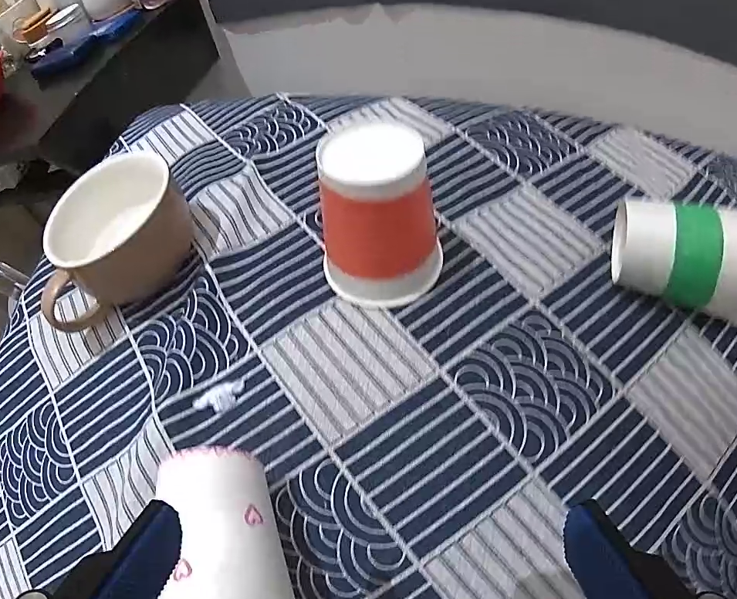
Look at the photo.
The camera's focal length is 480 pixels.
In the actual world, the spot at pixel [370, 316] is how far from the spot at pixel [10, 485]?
0.274 m
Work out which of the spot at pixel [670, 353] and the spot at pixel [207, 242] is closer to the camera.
The spot at pixel [670, 353]
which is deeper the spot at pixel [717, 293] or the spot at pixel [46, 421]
The spot at pixel [46, 421]
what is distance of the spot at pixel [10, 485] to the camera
0.239 m
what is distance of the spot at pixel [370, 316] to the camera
0.280 m
